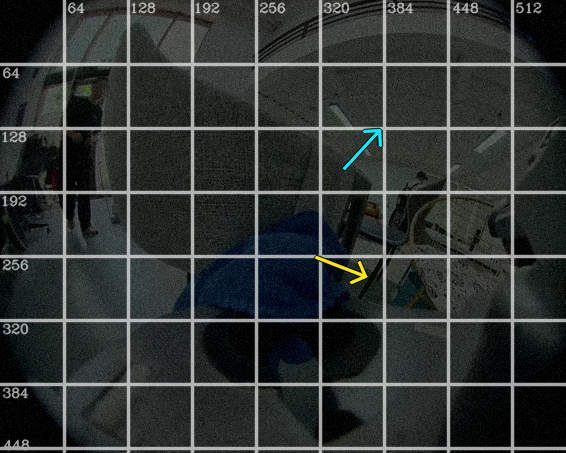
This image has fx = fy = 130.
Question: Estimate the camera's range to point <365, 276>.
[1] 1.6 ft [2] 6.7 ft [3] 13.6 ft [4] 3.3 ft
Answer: 4

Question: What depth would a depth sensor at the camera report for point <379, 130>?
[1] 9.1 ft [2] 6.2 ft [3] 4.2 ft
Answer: 1

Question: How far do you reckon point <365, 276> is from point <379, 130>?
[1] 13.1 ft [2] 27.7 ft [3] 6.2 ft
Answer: 1

